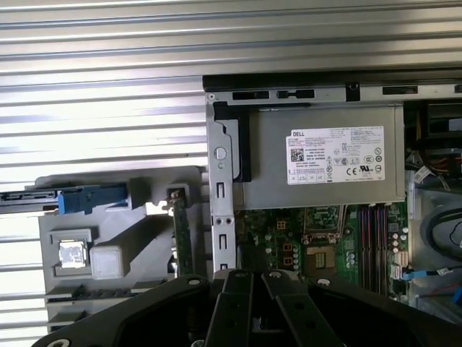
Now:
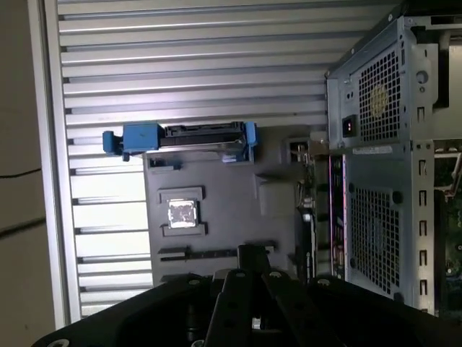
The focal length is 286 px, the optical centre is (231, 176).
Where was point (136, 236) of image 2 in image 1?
[33, 274]
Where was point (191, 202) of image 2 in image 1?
[81, 243]
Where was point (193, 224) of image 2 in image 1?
[83, 264]
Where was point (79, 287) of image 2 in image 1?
out of view
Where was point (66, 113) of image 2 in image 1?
out of view
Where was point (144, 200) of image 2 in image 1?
[39, 239]
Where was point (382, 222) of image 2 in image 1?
hidden
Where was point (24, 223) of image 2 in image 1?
out of view
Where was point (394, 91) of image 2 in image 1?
hidden
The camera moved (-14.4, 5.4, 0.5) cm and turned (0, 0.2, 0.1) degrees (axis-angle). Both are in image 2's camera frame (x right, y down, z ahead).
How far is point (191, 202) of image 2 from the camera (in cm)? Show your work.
Same point in image 1: (81, 243)
Lens distortion: small
Corrected for the turn = (81, 243) rotated by (0, -0.2, -0.1) degrees = (80, 243)
Shift in x = 80 - 191 = -111 px
Pixels from centre = 80 - 231 = -151 px
Depth = (focal length * move right - pixels from centre * move ahead) / shift = (286 * (-14.4) - (-151) * 0.5) / (-111) = (-4118.4 - (-75.5)) / (-111) = -4042.9 / (-111) = 36.4 cm
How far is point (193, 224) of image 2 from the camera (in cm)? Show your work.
Same point in image 1: (83, 264)
Lens distortion: small
Corrected for the turn = (83, 264) rotated by (0, -0.2, -0.1) degrees = (82, 264)
Shift in x = 82 - 193 = -111 px
Pixels from centre = 82 - 231 = -149 px
Depth = (focal length * move right - pixels from centre * move ahead) / shift = (286 * (-14.4) - (-149) * 0.5) / (-111) = (-4118.4 - (-74.5)) / (-111) = -4043.9 / (-111) = 36.4 cm
